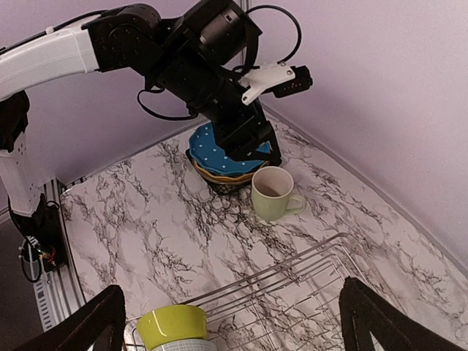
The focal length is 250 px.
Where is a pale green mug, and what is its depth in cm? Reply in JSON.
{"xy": [272, 182], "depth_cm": 53.4}
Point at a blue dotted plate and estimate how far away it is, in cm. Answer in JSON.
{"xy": [208, 155], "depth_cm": 60.4}
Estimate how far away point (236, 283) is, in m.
0.449
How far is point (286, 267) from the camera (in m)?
0.464
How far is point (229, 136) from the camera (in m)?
0.301
